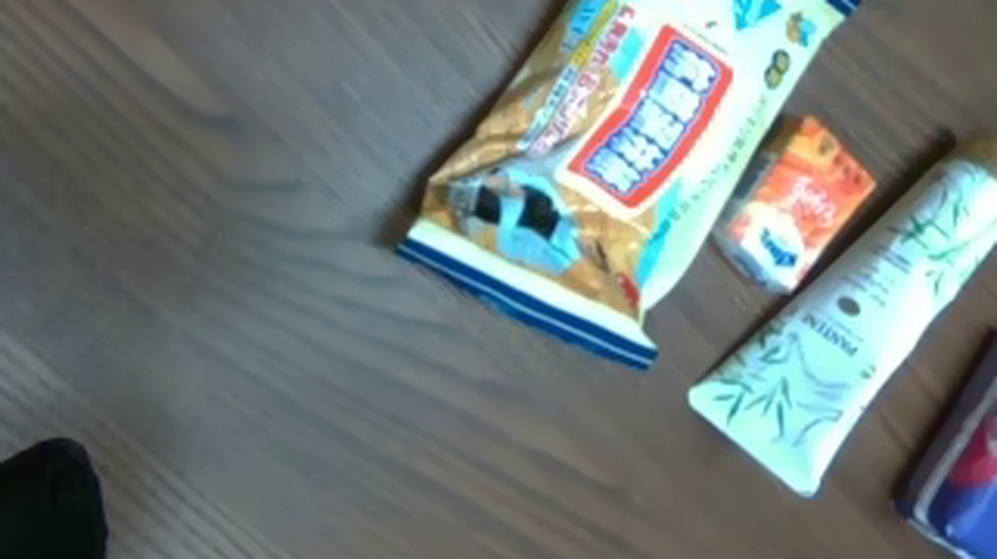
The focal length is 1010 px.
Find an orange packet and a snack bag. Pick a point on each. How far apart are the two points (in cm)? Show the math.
Orange packet: at (805, 187), depth ~ 49.7 cm
Snack bag: at (579, 197), depth ~ 46.3 cm
Difference across the image ~ 11.0 cm
Depth difference = 49.7 - 46.3 = 3.4 cm
Distance = sqrt(difference across the image**2 + depth difference**2) = sqrt(11.0**2 + 3.4**2) = 11.5 cm
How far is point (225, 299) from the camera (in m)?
0.424
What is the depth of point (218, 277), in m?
0.423
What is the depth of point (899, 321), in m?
0.489
